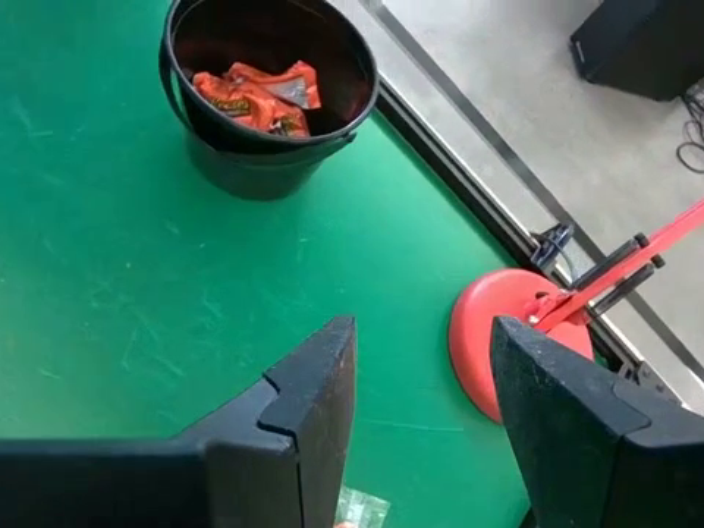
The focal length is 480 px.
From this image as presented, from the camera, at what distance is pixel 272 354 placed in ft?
1.228

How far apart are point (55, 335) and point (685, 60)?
2585mm

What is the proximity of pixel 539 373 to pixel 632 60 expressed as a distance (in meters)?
2.472

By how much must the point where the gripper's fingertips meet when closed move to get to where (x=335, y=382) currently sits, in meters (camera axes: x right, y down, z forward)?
(-0.022, 0.001, -0.029)

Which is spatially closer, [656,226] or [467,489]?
[467,489]

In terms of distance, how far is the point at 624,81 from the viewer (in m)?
2.136

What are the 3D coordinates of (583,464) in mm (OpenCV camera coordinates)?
(33, 28, 65)

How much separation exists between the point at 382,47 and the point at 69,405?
171.4 centimetres

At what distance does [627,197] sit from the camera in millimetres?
1927

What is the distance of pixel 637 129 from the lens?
2.128m

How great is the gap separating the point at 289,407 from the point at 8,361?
0.331 metres

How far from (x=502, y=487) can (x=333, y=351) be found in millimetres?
376

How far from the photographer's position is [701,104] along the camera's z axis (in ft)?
7.788

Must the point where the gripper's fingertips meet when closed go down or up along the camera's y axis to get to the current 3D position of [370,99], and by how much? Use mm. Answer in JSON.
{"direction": "up", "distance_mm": 138}

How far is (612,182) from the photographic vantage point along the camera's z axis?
6.328ft

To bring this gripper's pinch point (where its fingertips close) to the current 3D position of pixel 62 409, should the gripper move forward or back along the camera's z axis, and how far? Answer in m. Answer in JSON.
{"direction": "forward", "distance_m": 0.211}

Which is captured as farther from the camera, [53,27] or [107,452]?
[53,27]

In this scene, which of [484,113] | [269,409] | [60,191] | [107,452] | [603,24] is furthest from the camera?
[603,24]

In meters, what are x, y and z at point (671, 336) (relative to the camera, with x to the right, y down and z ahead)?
(1.215, 0.277, 1.714)

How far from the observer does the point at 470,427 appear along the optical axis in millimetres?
403

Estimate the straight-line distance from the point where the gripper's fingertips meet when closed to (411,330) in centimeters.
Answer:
31.6

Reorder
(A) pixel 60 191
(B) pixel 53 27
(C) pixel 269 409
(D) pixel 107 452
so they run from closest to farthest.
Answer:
1. (D) pixel 107 452
2. (C) pixel 269 409
3. (A) pixel 60 191
4. (B) pixel 53 27

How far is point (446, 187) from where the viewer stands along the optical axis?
19.46 inches

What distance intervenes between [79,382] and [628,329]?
70.26 inches

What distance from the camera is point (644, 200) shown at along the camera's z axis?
1.962 meters

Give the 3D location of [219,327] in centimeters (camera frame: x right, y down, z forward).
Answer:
(-9.9, 4.8, 36.9)

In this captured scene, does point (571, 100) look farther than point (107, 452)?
Yes
